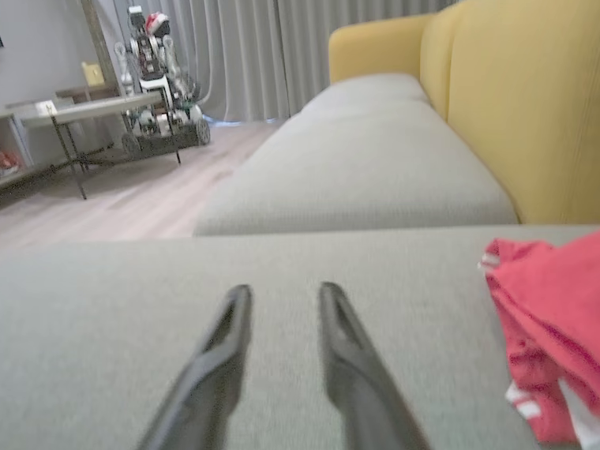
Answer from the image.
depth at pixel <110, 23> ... 343.7cm.
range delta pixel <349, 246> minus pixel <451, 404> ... 19.4cm.
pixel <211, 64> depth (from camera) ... 373.7cm.
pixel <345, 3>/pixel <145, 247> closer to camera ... Pixel <145, 247>.
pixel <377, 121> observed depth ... 108.0cm.
